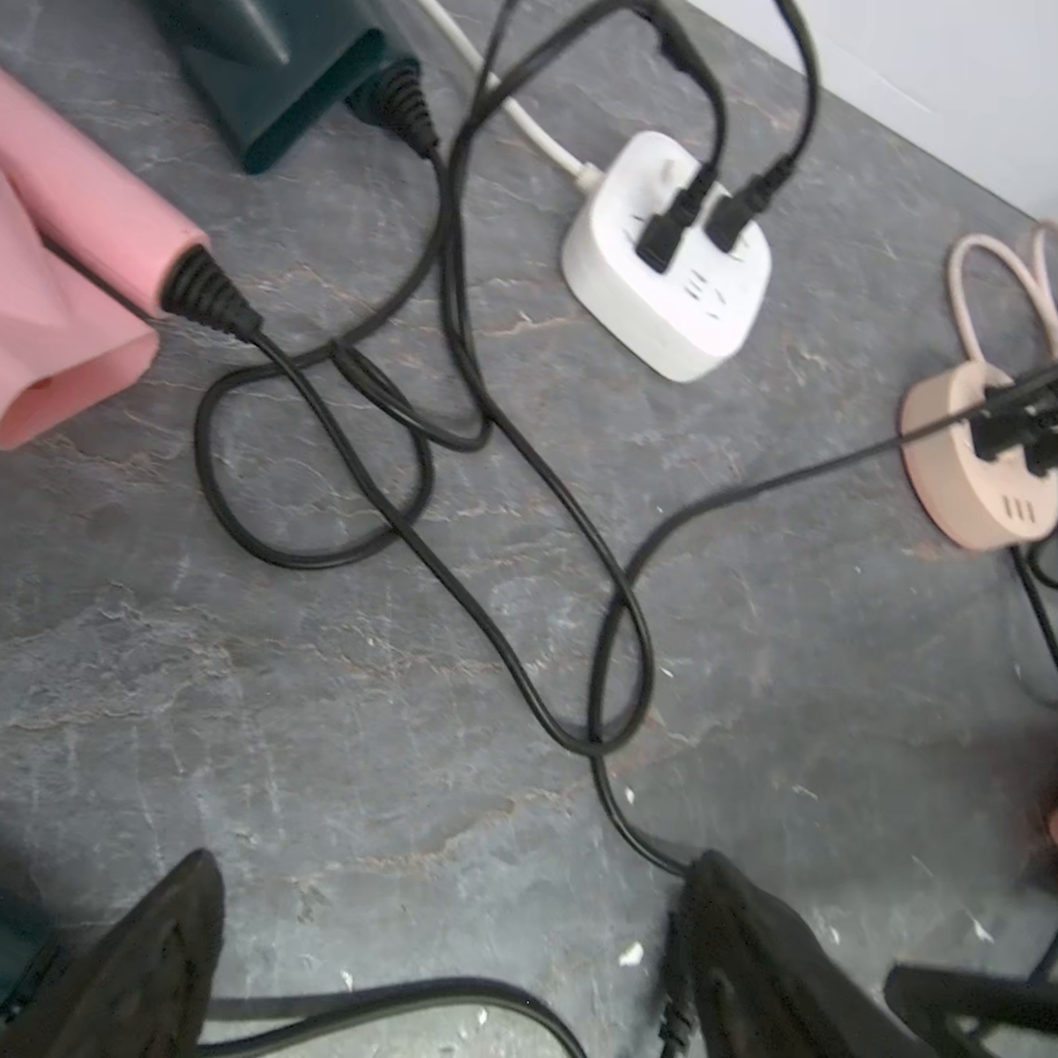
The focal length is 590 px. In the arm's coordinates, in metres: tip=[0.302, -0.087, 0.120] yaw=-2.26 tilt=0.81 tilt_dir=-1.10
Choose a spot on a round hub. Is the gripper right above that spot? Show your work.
Round hub: pixel (971, 475)
Where the gripper would land: (319, 784)
Gap right in the image ≈ 0.361 m
Gap up in the image ≈ 0.144 m
Image right, in the arm's axes = (cos(yaw), sin(yaw)) = (cos(-2.26), sin(-2.26)) = (-0.636, -0.772)
Image up, in the arm's axes = (-sin(yaw), cos(yaw)) = (0.772, -0.636)
Move = gap right × image right + gap up × image up = 0.361 × (-0.636, -0.772) + 0.144 × (0.772, -0.636) = (-0.118, -0.370) m
Target = tip + move = (0.302, -0.087) + (-0.118, -0.370) = (0.184, -0.457) m
Distance to move = √((-0.118)² + (-0.370)²) = 0.388 m
Lined up (within 0.02 m)? 0.388 ≥ 0.02, so no
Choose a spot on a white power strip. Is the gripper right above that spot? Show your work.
White power strip: pixel (676, 334)
Where the gripper would land: (319, 784)
Gap right in the image ≈ 0.150 m
Gap up in the image ≈ 0.181 m
Image right, in the arm's axes = (cos(yaw), sin(yaw)) = (cos(-2.26), sin(-2.26)) = (-0.636, -0.772)
Image up, in the arm's axes = (-sin(yaw), cos(yaw)) = (0.772, -0.636)
Move = gap right × image right + gap up × image up = 0.150 × (-0.636, -0.772) + 0.181 × (0.772, -0.636) = (0.044, -0.231) m
Target = tip + move = (0.302, -0.087) + (0.044, -0.231) = (0.346, -0.318) m
Distance to move = √(0.044² + (-0.231)²) = 0.235 m
Lined up (within 0.02 m)? 0.235 ≥ 0.02, so no
